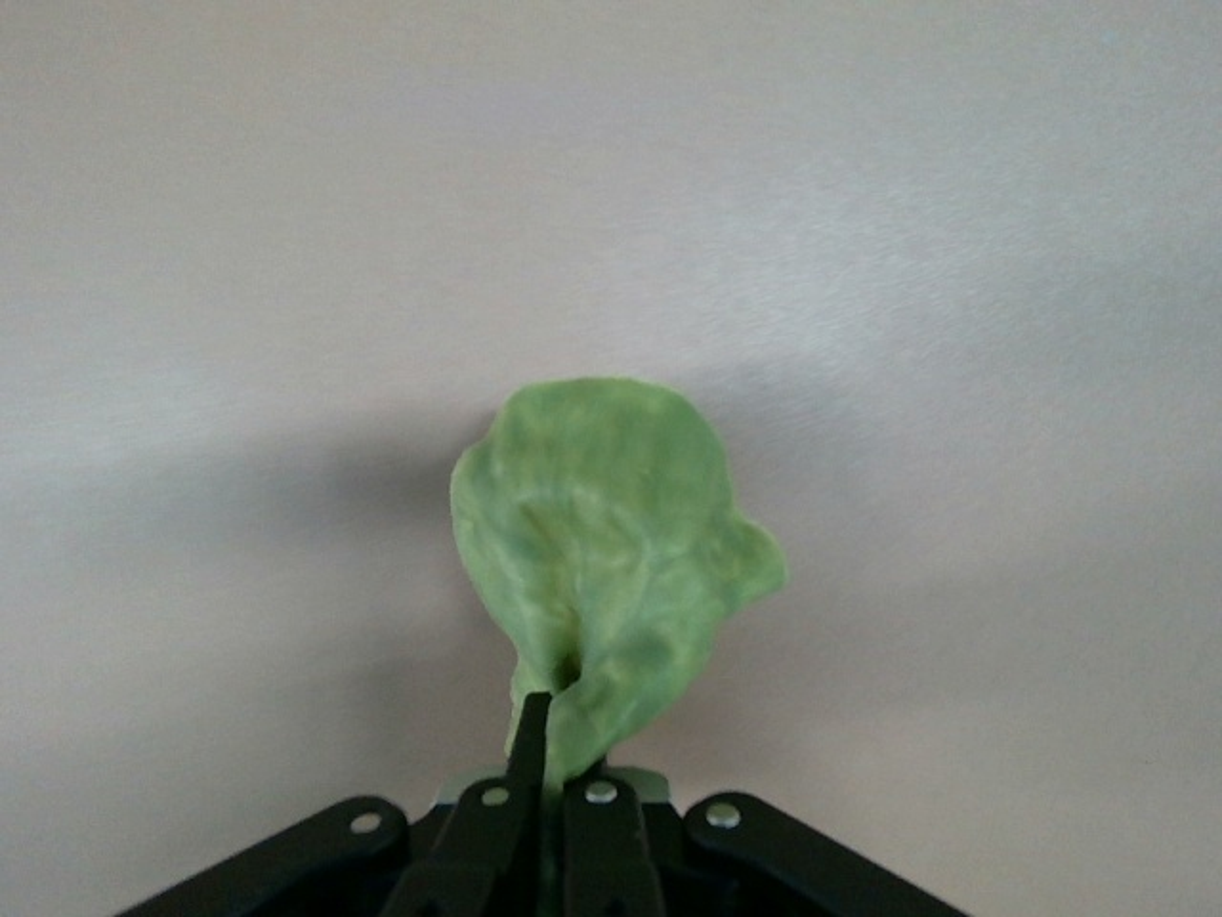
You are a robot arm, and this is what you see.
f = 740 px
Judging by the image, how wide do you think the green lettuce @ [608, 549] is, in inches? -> approximately 2.4 inches
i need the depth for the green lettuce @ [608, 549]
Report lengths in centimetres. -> approximately 15.2 centimetres
